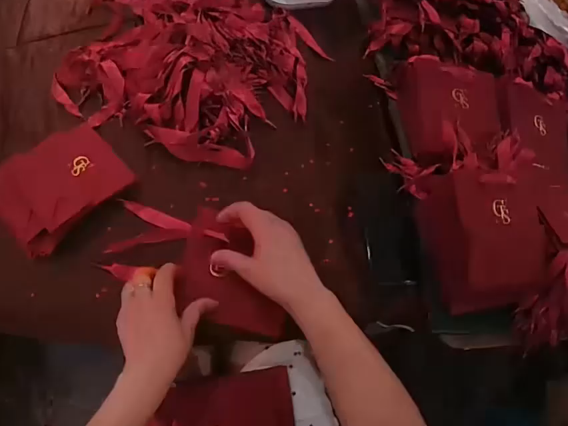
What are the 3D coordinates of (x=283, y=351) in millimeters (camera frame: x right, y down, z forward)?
(3, 182, 523)

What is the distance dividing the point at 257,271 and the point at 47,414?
771mm

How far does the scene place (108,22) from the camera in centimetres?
67.8

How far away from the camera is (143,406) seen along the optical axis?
0.35 m

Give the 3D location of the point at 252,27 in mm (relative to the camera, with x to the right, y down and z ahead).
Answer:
(-40, -318, 653)

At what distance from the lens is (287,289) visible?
42.7 centimetres

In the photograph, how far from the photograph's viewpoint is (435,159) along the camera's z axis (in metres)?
0.56

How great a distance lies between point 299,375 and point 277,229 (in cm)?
21.6

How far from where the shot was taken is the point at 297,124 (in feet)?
2.01

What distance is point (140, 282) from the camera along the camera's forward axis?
423 mm

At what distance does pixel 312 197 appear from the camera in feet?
1.84

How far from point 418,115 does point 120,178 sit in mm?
435

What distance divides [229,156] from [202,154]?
3.8 centimetres

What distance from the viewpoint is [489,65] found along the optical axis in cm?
72.8

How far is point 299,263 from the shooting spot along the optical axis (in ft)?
1.43

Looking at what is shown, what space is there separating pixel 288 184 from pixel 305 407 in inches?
11.98

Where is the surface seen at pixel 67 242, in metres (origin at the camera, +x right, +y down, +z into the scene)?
(-0.273, 0.035, 0.469)
